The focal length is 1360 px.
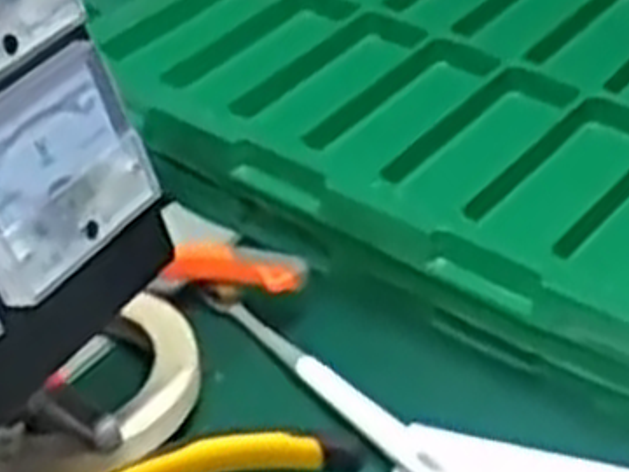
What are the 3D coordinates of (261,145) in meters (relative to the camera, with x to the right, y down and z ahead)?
(-0.023, -0.038, 0.581)

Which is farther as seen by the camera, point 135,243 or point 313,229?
point 313,229

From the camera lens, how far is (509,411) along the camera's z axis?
55.8cm

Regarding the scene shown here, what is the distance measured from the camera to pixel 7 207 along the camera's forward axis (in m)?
0.401

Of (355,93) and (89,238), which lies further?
(355,93)

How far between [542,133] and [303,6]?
153 millimetres

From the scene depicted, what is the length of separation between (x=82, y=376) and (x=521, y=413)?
0.183 meters

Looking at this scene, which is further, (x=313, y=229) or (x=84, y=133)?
(x=313, y=229)

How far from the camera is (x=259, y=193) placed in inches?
23.34

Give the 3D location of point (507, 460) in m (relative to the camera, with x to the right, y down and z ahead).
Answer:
(0.070, 0.081, 0.493)

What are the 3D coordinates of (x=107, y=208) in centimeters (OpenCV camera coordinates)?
(-6.5, -0.9, 42.8)

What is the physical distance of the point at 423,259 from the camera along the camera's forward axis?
1.797 feet

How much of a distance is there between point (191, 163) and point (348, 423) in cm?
16.0

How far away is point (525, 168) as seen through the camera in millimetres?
651

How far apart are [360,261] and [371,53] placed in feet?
0.500

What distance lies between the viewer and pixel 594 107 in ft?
2.053

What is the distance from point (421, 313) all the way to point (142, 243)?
0.494 ft

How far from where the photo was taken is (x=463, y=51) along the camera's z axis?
0.667 m

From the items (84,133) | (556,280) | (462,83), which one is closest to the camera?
(84,133)

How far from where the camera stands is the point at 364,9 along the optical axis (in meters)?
0.692

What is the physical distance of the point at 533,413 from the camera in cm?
55.2

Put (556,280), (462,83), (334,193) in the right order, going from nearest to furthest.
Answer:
(556,280) → (334,193) → (462,83)

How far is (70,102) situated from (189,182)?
0.208m
